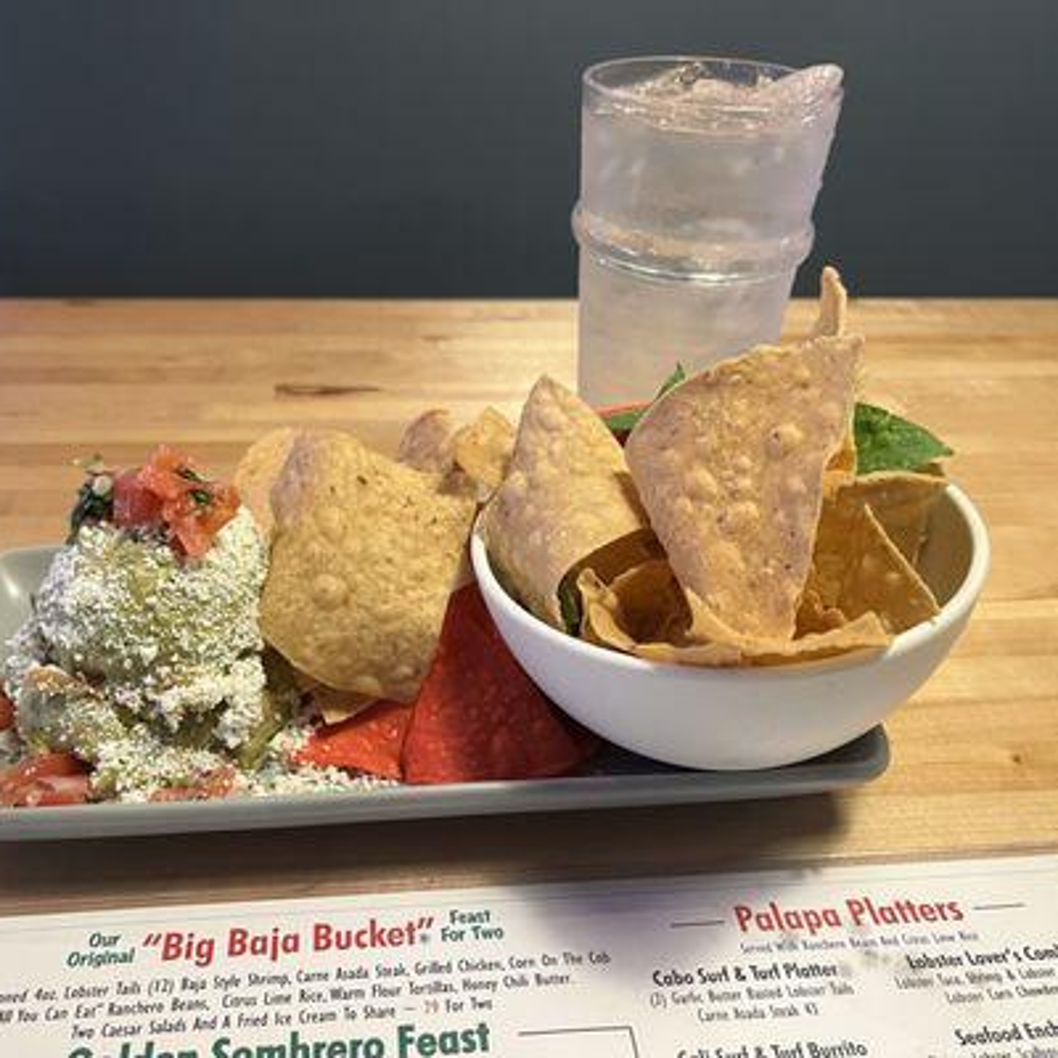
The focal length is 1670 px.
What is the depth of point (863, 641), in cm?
44.7
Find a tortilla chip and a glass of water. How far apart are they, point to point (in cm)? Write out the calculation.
Tortilla chip: at (744, 480), depth ≈ 48.7 cm
Glass of water: at (691, 212), depth ≈ 68.3 cm
Difference in the image plane ≈ 11.6 cm
Depth difference = 68.3 − 48.7 = 19.6 cm
Distance = √(difference in the image plane² + depth difference²) = √(11.6² + 19.6²) = 22.8 cm
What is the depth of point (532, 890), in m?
0.490
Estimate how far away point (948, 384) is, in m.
0.829
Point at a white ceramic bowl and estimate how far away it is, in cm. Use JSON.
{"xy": [752, 696], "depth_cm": 45.8}
